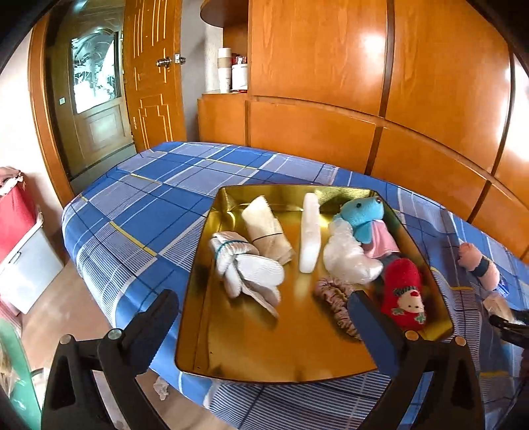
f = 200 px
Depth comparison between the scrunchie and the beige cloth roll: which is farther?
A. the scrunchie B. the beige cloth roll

B

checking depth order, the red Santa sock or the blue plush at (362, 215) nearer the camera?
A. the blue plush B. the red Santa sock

B

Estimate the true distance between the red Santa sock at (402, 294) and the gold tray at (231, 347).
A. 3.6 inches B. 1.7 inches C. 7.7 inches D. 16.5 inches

C

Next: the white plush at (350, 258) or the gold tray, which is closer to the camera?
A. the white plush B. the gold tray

B

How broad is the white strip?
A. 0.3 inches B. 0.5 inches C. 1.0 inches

C

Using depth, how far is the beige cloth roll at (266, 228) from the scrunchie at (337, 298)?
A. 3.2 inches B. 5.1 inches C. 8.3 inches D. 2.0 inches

B

